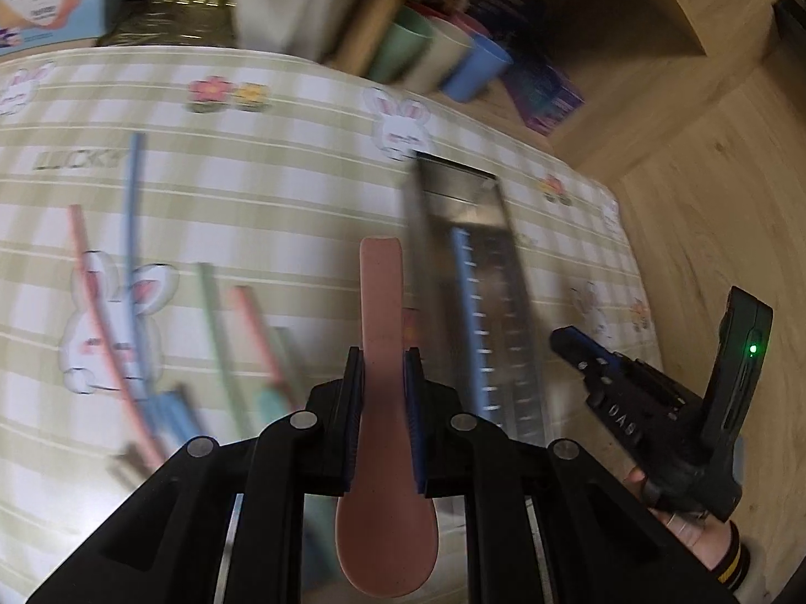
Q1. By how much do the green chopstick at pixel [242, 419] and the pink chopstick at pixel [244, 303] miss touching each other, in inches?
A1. 0.3

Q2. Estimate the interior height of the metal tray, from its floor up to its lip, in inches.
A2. 1.5

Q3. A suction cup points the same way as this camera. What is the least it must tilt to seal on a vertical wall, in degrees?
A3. 56

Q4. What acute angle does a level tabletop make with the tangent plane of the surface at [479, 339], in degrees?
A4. 4

